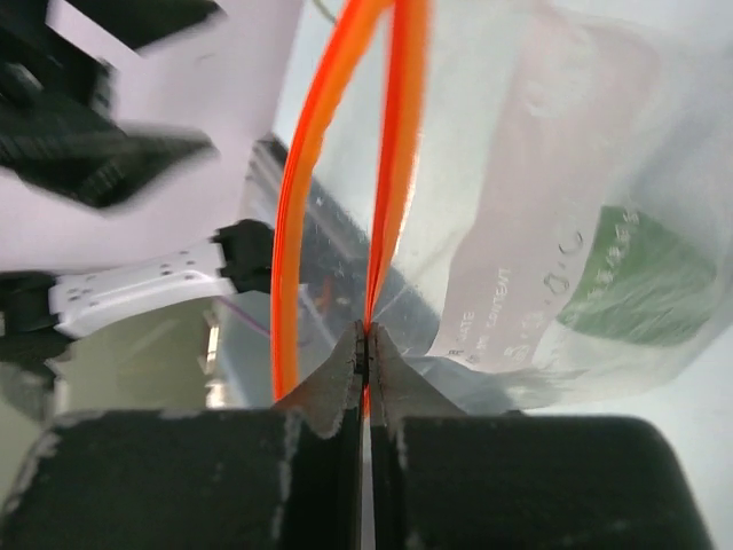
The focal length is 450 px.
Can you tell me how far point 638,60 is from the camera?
0.31m

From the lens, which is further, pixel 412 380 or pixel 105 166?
pixel 105 166

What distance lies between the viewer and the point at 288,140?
737 mm

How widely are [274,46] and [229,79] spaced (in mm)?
90

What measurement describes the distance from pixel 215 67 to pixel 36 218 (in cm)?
36.8

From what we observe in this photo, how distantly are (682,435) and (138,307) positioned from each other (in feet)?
1.81

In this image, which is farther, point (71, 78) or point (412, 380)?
point (71, 78)

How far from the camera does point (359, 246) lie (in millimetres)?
589

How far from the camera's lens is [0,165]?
0.22 meters

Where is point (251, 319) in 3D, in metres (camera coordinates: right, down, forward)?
(-0.240, 0.081, 0.894)

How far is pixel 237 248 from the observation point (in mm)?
563

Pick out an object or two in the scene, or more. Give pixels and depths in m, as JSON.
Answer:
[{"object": "green food", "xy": [636, 288], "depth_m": 0.312}]

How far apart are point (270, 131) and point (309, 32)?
0.20 meters

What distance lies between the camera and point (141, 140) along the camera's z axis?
9.41 inches

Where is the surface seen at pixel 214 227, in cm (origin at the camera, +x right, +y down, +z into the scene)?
(-31.4, -10.2, 89.5)

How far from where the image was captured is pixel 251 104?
76.4cm

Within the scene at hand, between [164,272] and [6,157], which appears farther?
[164,272]

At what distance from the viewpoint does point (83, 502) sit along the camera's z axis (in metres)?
0.03
